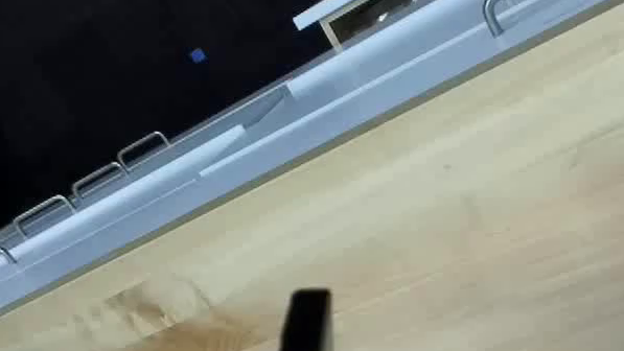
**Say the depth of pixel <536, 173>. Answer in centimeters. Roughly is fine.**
48 centimeters

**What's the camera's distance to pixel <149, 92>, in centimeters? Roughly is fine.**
154 centimeters

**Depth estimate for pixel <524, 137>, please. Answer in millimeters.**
472 millimeters

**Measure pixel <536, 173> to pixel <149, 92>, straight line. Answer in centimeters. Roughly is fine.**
116 centimeters

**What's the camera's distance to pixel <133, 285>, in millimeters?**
602 millimeters

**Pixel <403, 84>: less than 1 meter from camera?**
yep

